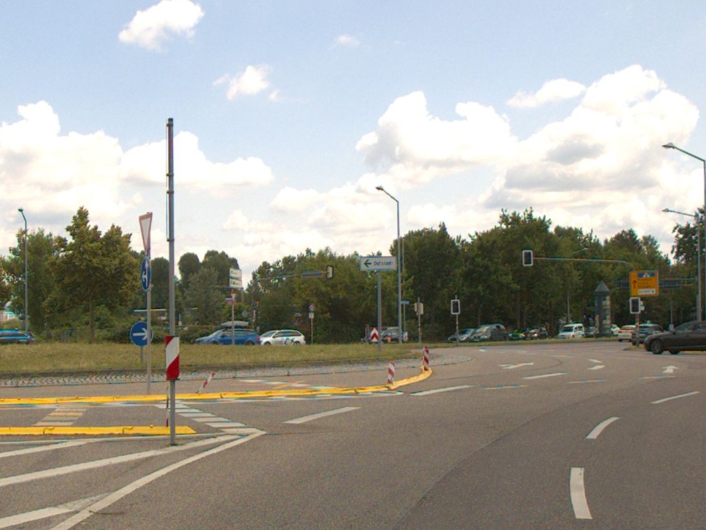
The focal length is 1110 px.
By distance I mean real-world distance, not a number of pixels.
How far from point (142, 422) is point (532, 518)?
8.05 metres

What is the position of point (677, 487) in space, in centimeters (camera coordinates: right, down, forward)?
(300, 198, 1063)

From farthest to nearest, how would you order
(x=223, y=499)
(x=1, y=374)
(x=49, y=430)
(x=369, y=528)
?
(x=1, y=374), (x=49, y=430), (x=223, y=499), (x=369, y=528)

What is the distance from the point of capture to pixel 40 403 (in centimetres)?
1835

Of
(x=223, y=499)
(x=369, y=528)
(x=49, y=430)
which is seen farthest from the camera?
(x=49, y=430)

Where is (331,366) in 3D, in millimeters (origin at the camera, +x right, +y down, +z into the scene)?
(-566, 2551, 29297)

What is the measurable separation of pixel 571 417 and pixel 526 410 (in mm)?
1261

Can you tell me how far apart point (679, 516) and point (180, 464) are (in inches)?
194

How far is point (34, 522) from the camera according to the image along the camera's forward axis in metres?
8.13

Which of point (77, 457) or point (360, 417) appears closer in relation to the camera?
point (77, 457)

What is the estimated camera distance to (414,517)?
8.74m

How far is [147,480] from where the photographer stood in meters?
10.2

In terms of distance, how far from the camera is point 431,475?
11018 mm

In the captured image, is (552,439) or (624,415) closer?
(552,439)

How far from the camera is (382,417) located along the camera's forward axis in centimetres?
1671

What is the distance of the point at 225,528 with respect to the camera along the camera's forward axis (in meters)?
8.04

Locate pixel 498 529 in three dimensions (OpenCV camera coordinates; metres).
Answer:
(1.07, 1.87, 8.34)

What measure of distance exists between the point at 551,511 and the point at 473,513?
0.72 m

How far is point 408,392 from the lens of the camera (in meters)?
21.6

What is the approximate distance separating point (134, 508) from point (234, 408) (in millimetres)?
9225

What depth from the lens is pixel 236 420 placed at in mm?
15914

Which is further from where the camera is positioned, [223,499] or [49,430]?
[49,430]

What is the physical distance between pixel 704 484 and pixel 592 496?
1549 mm
